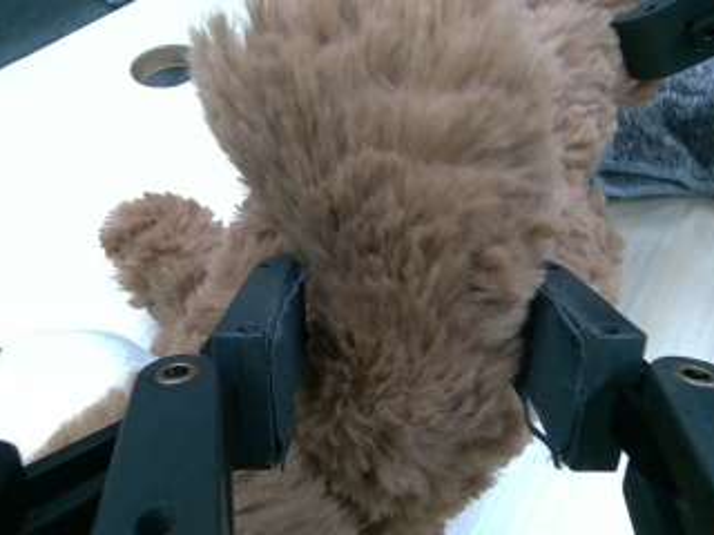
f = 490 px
Input: Give the depth of pixel (612, 373) relative to the camera.
Output: The depth is 0.072 m.
Input: I'd like the distance from the camera to pixel (478, 509).
Output: Approximately 0.185 m.
Input: Depth reading at pixel (498, 125)?
Output: Somewhere near 0.078 m.
Input: distance camera pixel (454, 52)
Output: Around 0.078 m.
Input: Please tell me whether pixel (483, 429) or pixel (634, 27) is farther from the camera.
Output: I'd go with pixel (634, 27).
